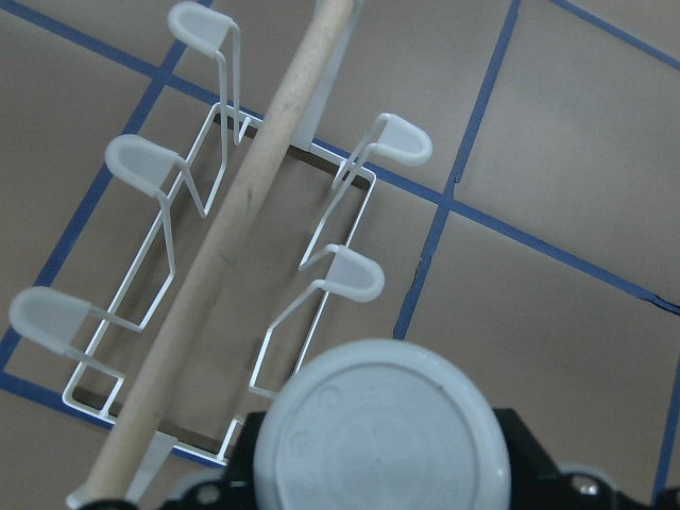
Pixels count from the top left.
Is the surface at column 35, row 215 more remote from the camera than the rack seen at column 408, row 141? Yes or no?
yes
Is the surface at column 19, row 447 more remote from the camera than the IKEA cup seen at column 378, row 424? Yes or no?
yes
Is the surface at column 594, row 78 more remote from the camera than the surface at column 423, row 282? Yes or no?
yes
